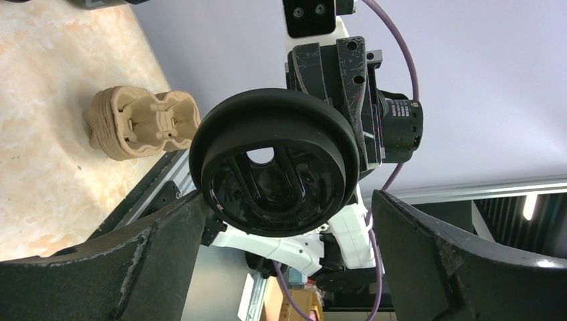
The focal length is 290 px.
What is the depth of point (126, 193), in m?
0.489
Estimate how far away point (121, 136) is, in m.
0.395
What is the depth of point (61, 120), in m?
0.396
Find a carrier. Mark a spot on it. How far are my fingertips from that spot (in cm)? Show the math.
Where the fingertips would meet: pixel (288, 198), depth ≈ 14.9 cm
Carrier: pixel (140, 124), depth ≈ 47.3 cm
Ahead = object depth − fingertip depth = 47.3 − 14.9 = 32.4 cm
Right of the fingertips ≈ -24.3 cm
Down from the fingertips ≈ -7.9 cm
Straight-line distance = √(ahead² + right² + down²) = √(32.4² + (-24.3)² + (-7.9)²) = 41.3 cm
